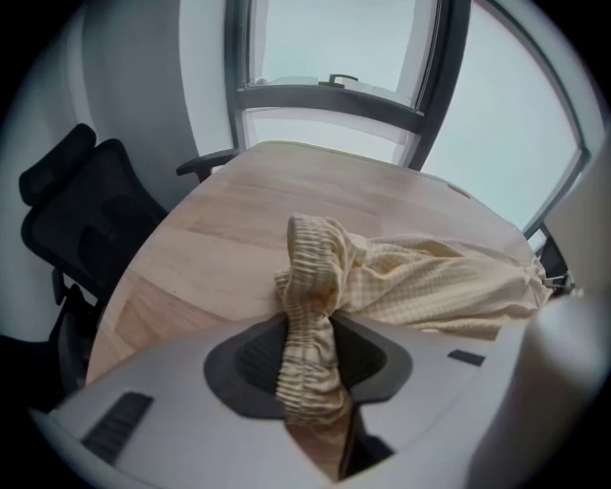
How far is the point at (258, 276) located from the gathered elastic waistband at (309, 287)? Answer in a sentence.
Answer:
The distance of the point at (258, 276) from the gathered elastic waistband at (309, 287) is about 0.059 metres.
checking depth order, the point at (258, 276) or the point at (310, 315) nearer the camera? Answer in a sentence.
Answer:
Of the two, the point at (258, 276) and the point at (310, 315), the one nearest the camera is the point at (310, 315).
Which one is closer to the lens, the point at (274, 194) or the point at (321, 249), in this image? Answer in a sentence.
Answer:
Depth-wise, of the point at (274, 194) and the point at (321, 249), the nearer is the point at (321, 249).
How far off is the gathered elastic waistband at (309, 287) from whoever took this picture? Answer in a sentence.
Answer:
The gathered elastic waistband at (309, 287) has a depth from the camera of 0.095 metres.
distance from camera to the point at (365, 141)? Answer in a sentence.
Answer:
The point at (365, 141) lies at roughly 0.594 metres from the camera.
